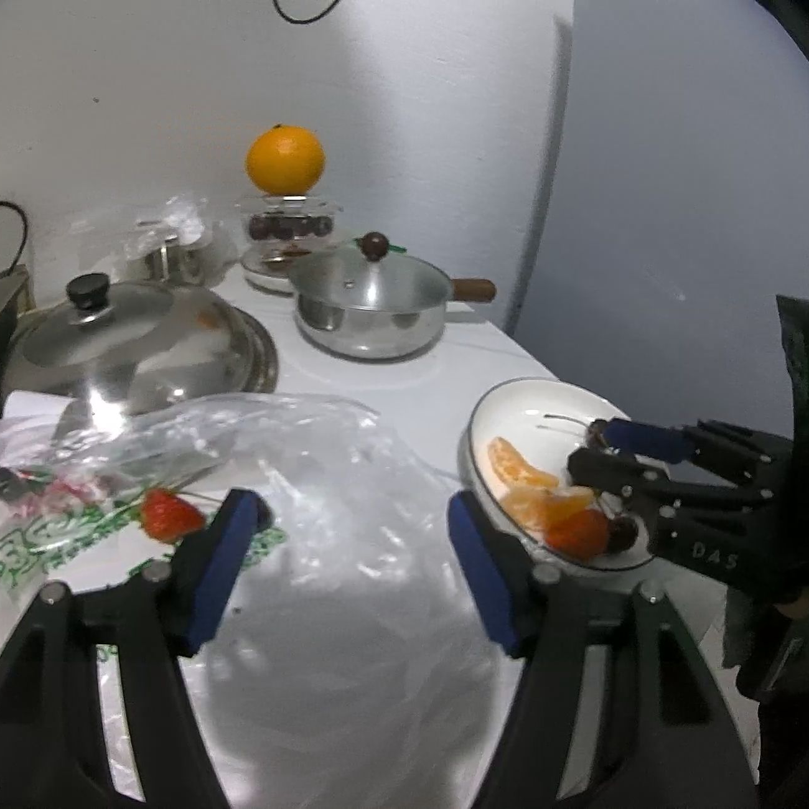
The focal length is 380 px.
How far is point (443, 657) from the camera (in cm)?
16.3
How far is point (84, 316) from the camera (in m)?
0.262
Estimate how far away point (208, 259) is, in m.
0.491
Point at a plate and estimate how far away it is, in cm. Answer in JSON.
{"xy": [514, 411], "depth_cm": 29.6}
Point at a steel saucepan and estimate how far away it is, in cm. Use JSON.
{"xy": [366, 302], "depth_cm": 32.2}
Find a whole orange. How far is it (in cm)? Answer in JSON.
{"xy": [286, 161], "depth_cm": 35.9}
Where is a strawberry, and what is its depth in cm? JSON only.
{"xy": [168, 518], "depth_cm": 19.4}
